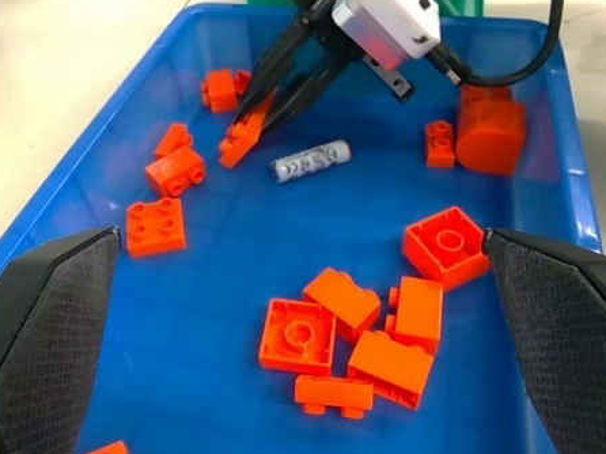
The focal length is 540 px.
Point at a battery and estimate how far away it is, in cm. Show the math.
Location: (318, 158)
Opposite edges: (274, 173), (349, 148)
Apparent size = √((349 - 274)² + (173 - 148)²) = 79 px
Actual size ≈ 4.8 cm
Depth = focal length × actual size / apparent size = 540 × 4.8 / 79 = 32.8 cm
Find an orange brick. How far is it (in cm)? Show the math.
Location: (355, 305)
Opposite edges: (321, 274), (369, 326)
Apparent size = √((369 - 321)² + (326 - 274)²) = 71 px
Actual size ≈ 3.1 cm
Depth = focal length × actual size / apparent size = 540 × 3.1 / 71 = 23.6 cm
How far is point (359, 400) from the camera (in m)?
0.204
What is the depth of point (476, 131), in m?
0.287
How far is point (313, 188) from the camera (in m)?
0.306
